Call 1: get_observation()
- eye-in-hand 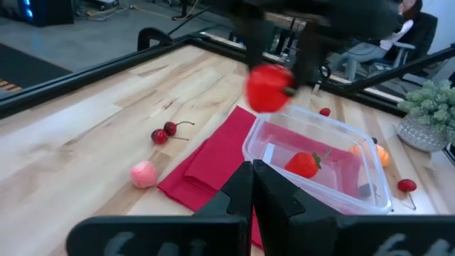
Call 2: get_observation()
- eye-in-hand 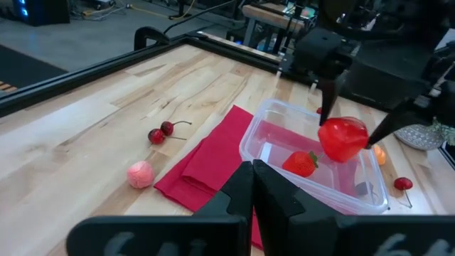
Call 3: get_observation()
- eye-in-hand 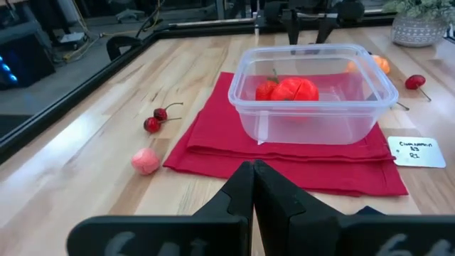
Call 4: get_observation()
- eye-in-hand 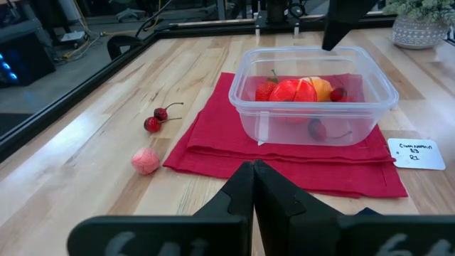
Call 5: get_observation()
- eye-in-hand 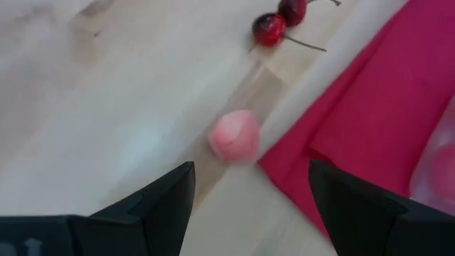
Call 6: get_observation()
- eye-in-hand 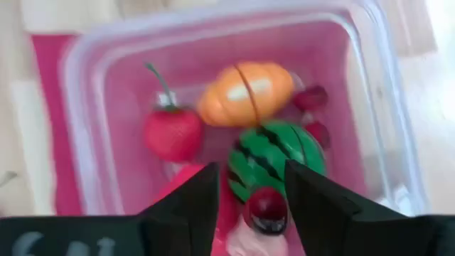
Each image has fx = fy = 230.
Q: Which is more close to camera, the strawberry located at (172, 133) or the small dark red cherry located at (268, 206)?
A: The small dark red cherry.
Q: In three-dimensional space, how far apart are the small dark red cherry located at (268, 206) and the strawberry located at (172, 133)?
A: 7.3 cm.
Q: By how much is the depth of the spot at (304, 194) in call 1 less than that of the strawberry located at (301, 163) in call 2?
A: 24.3 cm.
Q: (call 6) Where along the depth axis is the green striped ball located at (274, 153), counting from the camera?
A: 12.5 cm.
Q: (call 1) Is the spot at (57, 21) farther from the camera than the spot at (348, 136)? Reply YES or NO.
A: YES.
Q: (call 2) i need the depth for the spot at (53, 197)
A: 24.0 cm.
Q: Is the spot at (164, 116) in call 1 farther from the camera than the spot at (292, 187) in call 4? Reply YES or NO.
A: YES.
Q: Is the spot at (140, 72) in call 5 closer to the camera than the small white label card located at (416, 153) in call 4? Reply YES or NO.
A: YES.
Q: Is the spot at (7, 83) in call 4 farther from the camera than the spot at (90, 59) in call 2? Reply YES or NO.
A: YES.
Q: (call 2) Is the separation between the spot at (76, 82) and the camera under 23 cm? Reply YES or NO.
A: NO.
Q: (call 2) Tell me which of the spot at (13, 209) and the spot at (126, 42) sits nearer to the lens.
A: The spot at (13, 209).
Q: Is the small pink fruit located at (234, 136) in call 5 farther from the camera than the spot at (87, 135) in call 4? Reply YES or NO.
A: NO.
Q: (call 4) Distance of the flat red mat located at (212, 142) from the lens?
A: 29.7 cm.
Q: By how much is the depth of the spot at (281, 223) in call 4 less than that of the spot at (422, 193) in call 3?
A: 15.7 cm.
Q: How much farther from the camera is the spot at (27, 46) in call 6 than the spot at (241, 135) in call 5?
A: 5.9 cm.
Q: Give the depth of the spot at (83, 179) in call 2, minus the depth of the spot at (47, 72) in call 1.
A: -168.2 cm.
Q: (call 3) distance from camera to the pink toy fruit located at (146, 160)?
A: 26.6 cm.
